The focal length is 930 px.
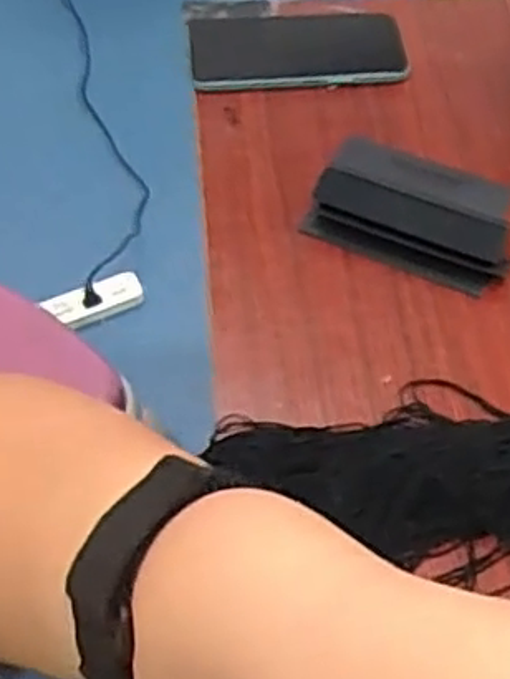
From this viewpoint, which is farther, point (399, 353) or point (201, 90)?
point (201, 90)

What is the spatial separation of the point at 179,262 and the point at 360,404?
3.327 feet

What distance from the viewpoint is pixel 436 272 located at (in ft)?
1.885

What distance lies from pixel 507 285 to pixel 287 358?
14.7 centimetres

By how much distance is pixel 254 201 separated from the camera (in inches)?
24.21

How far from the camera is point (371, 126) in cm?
65.7

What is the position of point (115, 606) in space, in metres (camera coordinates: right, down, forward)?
(-0.035, 0.068, 0.258)

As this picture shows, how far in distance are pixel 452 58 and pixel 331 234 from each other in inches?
8.80

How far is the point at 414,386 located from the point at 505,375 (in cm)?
5.4

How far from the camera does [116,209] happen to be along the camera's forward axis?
2161 mm

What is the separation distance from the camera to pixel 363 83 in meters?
0.680

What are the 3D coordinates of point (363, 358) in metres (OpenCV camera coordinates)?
(0.064, 0.010, 0.543)

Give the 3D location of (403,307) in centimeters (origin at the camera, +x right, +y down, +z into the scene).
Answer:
(9.1, -2.0, 56.4)

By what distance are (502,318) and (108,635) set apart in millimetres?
363

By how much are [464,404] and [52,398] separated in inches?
10.09

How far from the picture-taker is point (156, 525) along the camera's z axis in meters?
0.260

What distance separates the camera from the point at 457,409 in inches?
20.25

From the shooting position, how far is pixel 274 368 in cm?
54.3

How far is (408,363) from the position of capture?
541 millimetres
